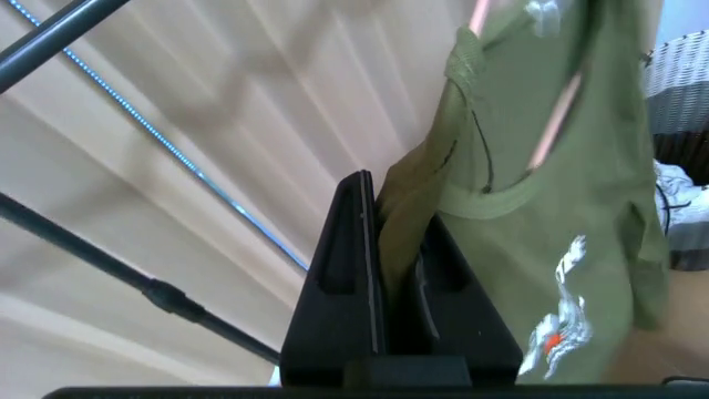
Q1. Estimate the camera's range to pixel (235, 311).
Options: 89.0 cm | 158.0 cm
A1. 89.0 cm

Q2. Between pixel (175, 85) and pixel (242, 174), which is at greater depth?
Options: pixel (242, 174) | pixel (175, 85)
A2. pixel (242, 174)

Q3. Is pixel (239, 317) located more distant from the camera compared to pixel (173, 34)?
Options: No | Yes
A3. Yes

